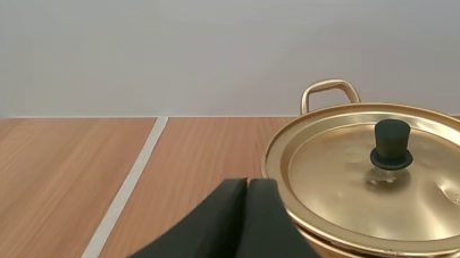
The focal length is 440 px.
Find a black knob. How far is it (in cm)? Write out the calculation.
Location: (393, 144)
Opposite edges: (391, 119), (391, 169)
Span in pixels = 169 - 119 = 50 px
Physical span ≈ 3.2 cm
Distance from the camera = focal length * physical span / span in pixels = 440 * 3.2 / 50 = 28.2 cm
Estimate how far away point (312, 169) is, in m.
0.293
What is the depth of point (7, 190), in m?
0.387
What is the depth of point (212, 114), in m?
0.505
